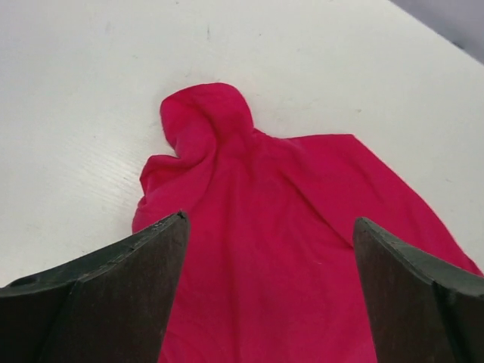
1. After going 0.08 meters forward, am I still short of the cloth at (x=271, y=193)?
yes
